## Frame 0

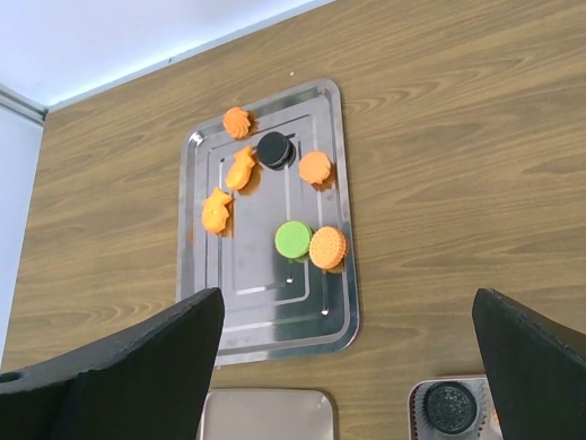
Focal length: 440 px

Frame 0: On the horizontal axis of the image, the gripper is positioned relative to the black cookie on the left.
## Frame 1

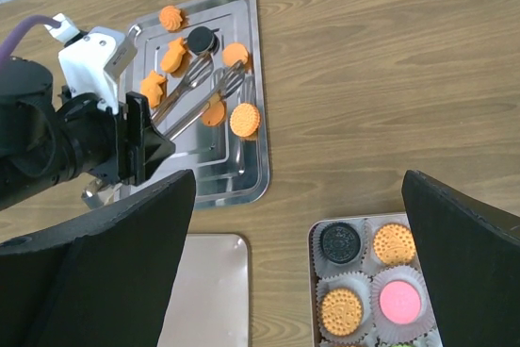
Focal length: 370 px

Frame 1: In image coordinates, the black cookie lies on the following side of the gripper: right.
